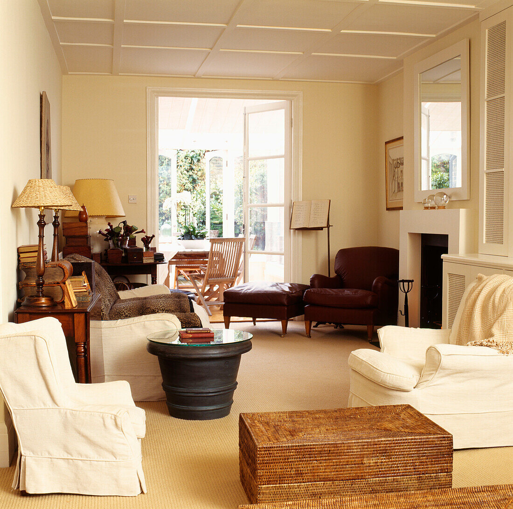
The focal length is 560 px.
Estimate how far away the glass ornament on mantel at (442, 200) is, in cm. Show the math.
Edges: (441, 191), (441, 208)
Real size ≈ 15.3 cm
Size in pixels = 208 − 191 = 17 px
Depth = focal length × real size / size in pixels = 560 × 15.3 / 17 = 504.0 cm
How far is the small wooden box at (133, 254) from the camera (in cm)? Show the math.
Edges: (125, 249), (143, 249)
Real size ≈ 18.3 cm
Size in pixels = 143 − 125 = 18 px
Depth = focal length × real size / size in pixels = 560 × 18.3 / 18 = 569.3 cm
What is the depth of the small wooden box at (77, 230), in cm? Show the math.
Edges: (62, 229), (88, 229)
Real size ≈ 24.7 cm
Size in pixels = 88 − 62 = 26 px
Depth = focal length × real size / size in pixels = 560 × 24.7 / 26 = 532.0 cm
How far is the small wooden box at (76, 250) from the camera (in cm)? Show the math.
Edges: (62, 251), (91, 252)
Real size ≈ 27.1 cm
Size in pixels = √((91 − 62)² + (252 − 251)²) = 29 px
Depth = focal length × real size / size in pixels = 560 × 27.1 / 29 = 523.3 cm
